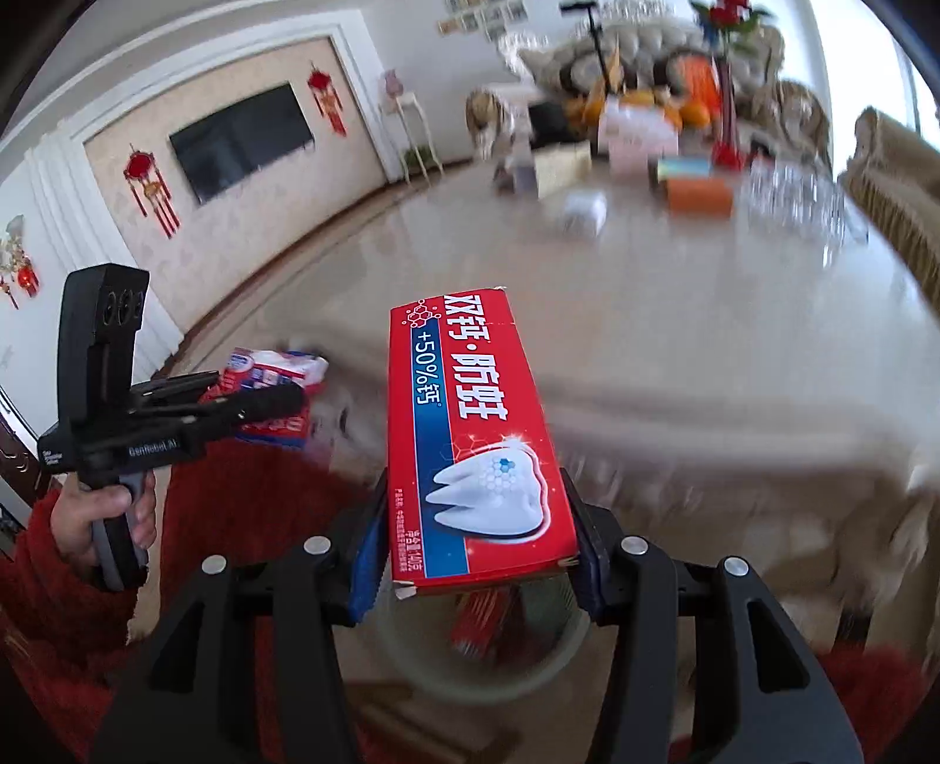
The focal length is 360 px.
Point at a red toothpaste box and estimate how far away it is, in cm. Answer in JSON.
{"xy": [477, 502], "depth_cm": 9.2}
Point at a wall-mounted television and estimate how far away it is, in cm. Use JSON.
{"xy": [239, 138], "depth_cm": 202.5}
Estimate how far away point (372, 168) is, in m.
3.14
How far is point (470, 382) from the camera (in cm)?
12.3
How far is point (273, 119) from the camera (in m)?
2.16
